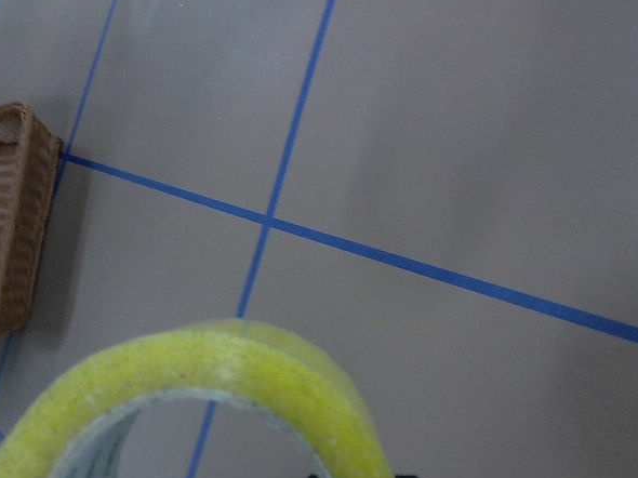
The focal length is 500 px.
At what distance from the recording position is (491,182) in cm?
39.8

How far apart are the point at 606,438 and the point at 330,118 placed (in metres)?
0.347

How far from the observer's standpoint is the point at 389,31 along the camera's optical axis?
47.1cm

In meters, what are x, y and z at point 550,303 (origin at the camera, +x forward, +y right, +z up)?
(0.359, 0.167, -0.046)

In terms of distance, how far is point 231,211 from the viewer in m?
0.542

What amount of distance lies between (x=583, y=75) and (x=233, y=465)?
0.456 meters

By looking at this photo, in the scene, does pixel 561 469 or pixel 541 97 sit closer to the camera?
pixel 561 469

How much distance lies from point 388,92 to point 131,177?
0.363 metres

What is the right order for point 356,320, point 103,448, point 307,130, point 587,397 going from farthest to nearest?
point 307,130 > point 356,320 > point 587,397 > point 103,448

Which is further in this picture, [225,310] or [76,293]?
[76,293]

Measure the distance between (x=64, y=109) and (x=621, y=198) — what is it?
75.0 cm

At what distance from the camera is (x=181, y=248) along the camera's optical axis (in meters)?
0.573

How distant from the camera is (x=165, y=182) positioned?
60.7 centimetres

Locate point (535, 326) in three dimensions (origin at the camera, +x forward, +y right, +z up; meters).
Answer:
(0.361, 0.157, -0.063)

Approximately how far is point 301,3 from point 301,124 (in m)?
0.141

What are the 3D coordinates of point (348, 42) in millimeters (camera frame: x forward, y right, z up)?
(494, 30, 196)

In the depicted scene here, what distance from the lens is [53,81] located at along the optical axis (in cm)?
79.2

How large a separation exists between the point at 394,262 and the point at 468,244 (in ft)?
0.213

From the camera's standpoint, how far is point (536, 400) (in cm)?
35.2

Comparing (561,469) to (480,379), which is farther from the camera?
(480,379)

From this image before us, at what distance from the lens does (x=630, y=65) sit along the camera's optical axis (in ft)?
1.177

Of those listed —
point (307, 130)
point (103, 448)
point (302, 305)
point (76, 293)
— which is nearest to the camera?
point (103, 448)

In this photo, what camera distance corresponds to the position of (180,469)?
20.29 inches
